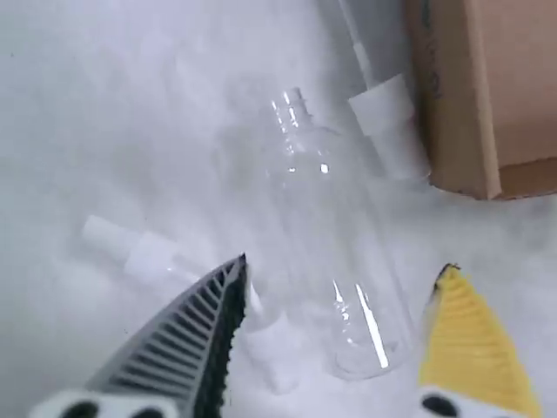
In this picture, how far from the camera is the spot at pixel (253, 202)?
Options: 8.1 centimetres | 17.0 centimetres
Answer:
17.0 centimetres
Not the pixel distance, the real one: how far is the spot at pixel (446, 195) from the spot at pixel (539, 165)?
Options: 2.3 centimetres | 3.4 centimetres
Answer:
3.4 centimetres
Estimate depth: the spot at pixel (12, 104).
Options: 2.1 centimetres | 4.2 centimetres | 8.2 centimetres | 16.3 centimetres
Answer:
16.3 centimetres
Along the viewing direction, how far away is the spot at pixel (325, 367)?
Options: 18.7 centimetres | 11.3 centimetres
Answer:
18.7 centimetres
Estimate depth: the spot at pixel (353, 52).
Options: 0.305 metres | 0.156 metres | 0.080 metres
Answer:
0.156 metres
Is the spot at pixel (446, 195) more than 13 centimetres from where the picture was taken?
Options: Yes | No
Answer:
Yes
